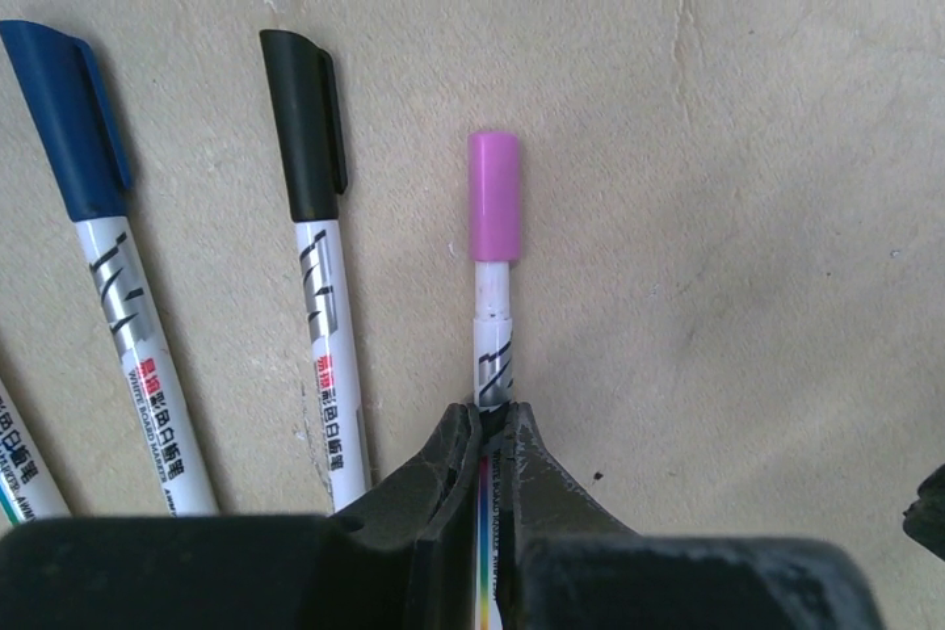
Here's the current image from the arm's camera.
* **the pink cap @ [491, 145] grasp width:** 1.2 centimeters
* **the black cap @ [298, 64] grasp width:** 1.4 centimeters
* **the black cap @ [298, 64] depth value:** 12.3 centimeters
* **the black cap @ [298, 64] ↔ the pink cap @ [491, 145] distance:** 4.5 centimeters
